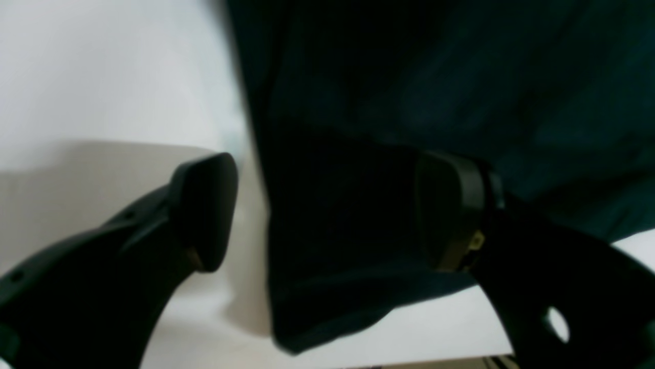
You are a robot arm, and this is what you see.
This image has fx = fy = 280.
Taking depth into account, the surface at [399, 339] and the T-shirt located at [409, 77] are 13.7cm apart.
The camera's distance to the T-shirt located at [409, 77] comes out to 10.3cm.
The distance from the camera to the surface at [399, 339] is 15.6cm.
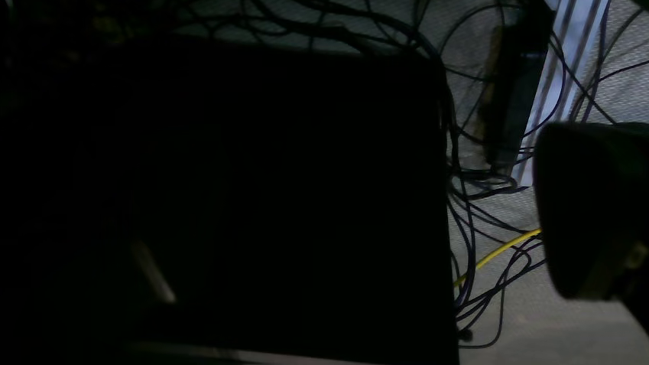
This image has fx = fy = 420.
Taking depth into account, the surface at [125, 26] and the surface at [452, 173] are 56.6cm apart.
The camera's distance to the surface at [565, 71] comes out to 55.5cm.
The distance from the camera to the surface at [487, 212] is 74.5cm.
